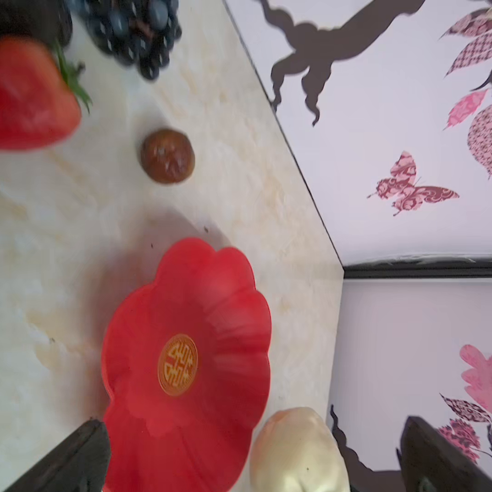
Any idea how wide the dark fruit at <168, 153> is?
about 2.0 inches

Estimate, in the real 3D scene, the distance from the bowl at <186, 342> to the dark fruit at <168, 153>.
about 7.6 inches

